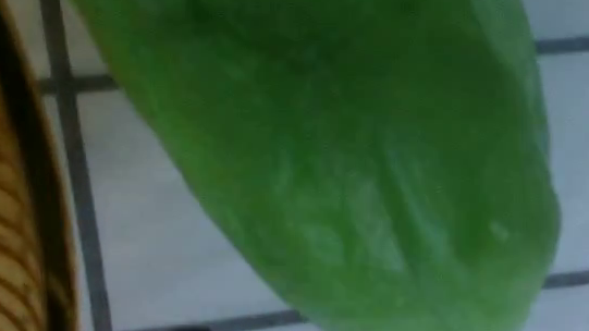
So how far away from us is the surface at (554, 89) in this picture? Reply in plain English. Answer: Looks like 0.149 m.
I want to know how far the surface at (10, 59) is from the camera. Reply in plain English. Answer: Its depth is about 0.139 m.
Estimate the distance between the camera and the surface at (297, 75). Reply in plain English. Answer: About 0.107 m.
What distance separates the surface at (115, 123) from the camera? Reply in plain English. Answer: The camera is 0.144 m from the surface at (115, 123).
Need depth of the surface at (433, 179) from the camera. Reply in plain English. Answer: About 0.110 m.
